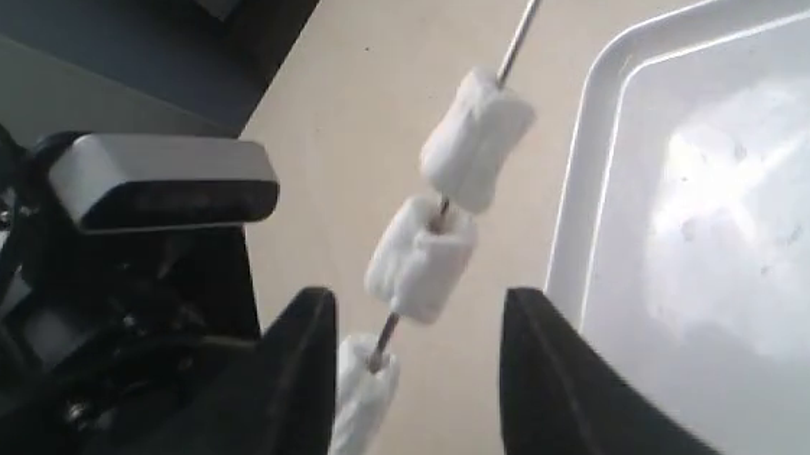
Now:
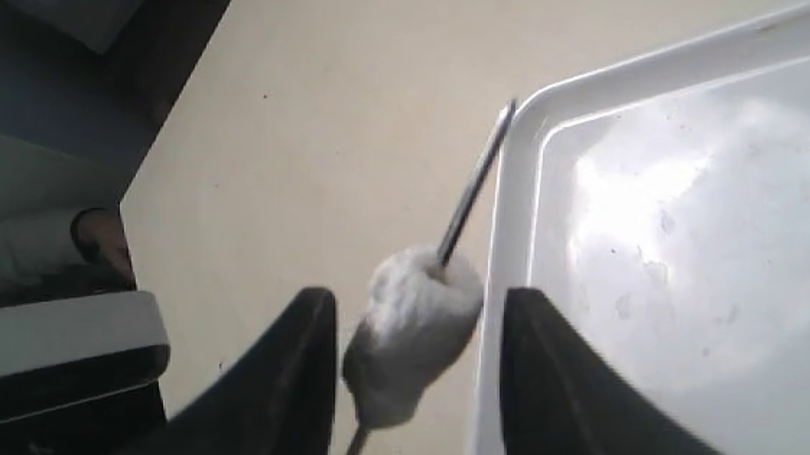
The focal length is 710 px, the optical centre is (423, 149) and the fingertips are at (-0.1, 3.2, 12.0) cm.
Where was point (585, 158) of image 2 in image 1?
[664, 93]
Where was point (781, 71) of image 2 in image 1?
out of view
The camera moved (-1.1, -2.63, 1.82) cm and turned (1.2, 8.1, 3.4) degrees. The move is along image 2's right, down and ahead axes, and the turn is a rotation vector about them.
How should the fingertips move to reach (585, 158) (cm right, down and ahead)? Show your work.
Match in image 1: (664, 93)
Lens distortion: small
Without the rotation = (664, 93) rotated by (-1.2, -8.1, -3.4) degrees = (553, 99)
Parallax in y = 99 - 158 = -59 px
Pixels from centre = 99 - 149 = -50 px
Depth = (focal length * move down - pixels from centre * move ahead) / parallax = (710 * (-2.63) - (-50) * 1.82) / (-59) = (-1867.3 - (-91)) / (-59) = -1776.3 / (-59) = 30.1 cm
Right of the camera = (x - centre x) * depth / focal length = (585 - 423) * 30.1 / 710 = 6.9 cm
Down from the camera = (y - centre y) * depth / focal length = (158 - 149) * 30.1 / 710 = 0.4 cm
Offset = (right, down, depth) - fingertips = (6.9, 0.4, 30.1) - (-0.1, 3.2, 12.0) = (7.0, -2.8, 18.1) cm
Would the fingertips close on that exact spot? no
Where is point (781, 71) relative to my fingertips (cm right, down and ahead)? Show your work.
Match in image 1: out of view, so can't triangulate
Depth by eye: about 25.1 cm
Right of the camera: about 12.5 cm
Down from the camera: about -2.7 cm
Offset = (right, down, depth) - fingertips = (12.5, -2.7, 25.1) - (-0.1, 3.2, 12.0) = (12.6, -5.9, 13.1) cm
Would the fingertips close on that exact spot? no
